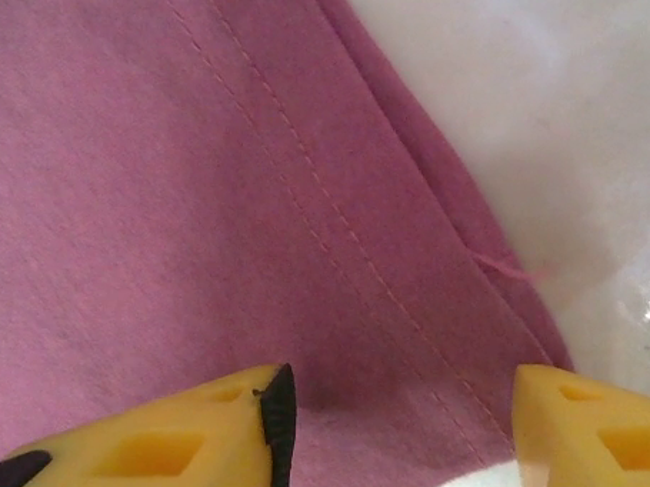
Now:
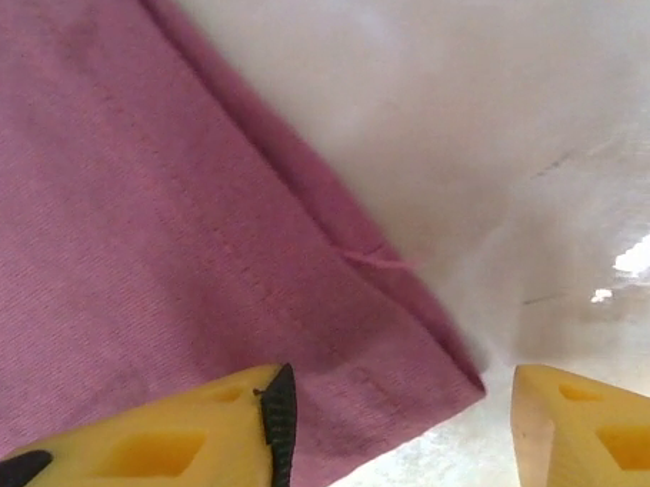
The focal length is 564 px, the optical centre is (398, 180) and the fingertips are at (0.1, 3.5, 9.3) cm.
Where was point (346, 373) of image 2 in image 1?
[452, 383]
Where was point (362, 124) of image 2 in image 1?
[510, 133]
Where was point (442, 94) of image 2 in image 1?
[597, 119]
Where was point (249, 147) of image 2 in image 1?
[391, 135]
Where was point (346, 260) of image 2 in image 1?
[476, 263]
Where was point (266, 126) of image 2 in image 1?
[411, 117]
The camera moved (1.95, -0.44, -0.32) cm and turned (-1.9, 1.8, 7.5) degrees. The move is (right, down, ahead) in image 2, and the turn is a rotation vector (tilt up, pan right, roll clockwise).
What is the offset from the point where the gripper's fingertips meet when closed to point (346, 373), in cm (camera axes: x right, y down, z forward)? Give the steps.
Match in image 1: (452, 383)
Lens distortion: small
Without the rotation = (452, 383) rotated by (1.9, -1.8, -7.5) degrees = (458, 354)
Shift in x = 458 - 346 = 112 px
Pixels from centre = 458 - 398 = 60 px
Depth = (focal length · move right - pixels from centre · move ahead) / shift = (564 · 1.95 - 60 · (-0.32)) / 112 = (1099.8 - (-19.2)) / 112 = 1119 / 112 = 10.0 cm
Right of the camera = (x - centre x) · depth / focal length = (346 - 398) · 10.0 / 564 = -0.9 cm
Down from the camera = (y - centre y) · depth / focal length = (373 - 180) · 10.0 / 564 = 3.4 cm
From the fingertips = (right, down, depth) - fingertips = (-0.9, 3.4, 10.0) - (0.1, 3.5, 9.3) = (-1.0, -0.1, 0.7) cm
Between the fingers? maybe
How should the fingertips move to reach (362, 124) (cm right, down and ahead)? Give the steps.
Match in image 1: (510, 133)
Lens distortion: small
Without the rotation = (510, 133) rotated by (1.9, -1.8, -7.5) degrees = (484, 101)
Shift in x = 484 - 362 = 122 px
Pixels from centre = 484 - 398 = 86 px
Depth = (focal length · move right - pixels from centre · move ahead) / shift = (564 · 1.95 - 86 · (-0.32)) / 122 = (1099.8 - (-27.52)) / 122 = 1127.32 / 122 = 9.2 cm
Right of the camera = (x - centre x) · depth / focal length = (362 - 398) · 9.2 / 564 = -0.6 cm
Down from the camera = (y - centre y) · depth / focal length = (124 - 180) · 9.2 / 564 = -0.9 cm
From the fingertips = (right, down, depth) - fingertips = (-0.6, -0.9, 9.2) - (0.1, 3.5, 9.3) = (-0.7, -4.4, -0.1) cm
Between the fingers? no
